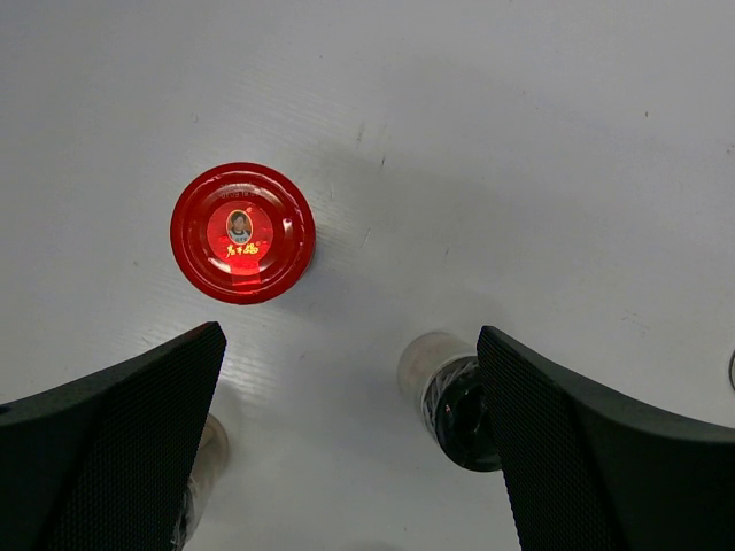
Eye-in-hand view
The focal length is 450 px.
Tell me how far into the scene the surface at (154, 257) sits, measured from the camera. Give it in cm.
32.9
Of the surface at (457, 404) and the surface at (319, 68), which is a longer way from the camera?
surface at (319, 68)
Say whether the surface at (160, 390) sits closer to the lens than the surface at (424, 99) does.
yes
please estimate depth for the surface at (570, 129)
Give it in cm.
35.9
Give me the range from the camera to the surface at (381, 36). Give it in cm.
34.1
